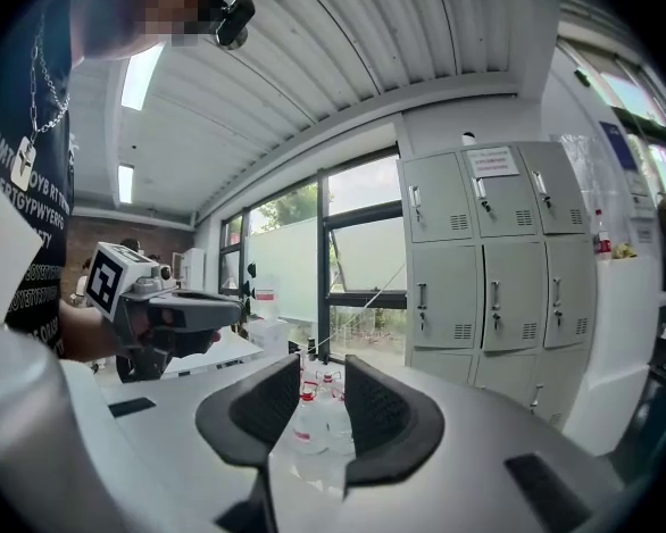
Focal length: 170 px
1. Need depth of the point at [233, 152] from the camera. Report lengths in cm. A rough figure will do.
185 cm
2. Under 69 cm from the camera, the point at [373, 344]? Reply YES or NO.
NO
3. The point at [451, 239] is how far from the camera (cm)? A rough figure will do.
65 cm
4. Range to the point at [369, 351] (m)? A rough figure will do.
1.67 m
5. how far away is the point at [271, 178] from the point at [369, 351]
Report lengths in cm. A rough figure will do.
244 cm
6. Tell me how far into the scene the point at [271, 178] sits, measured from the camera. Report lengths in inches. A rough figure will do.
82 in
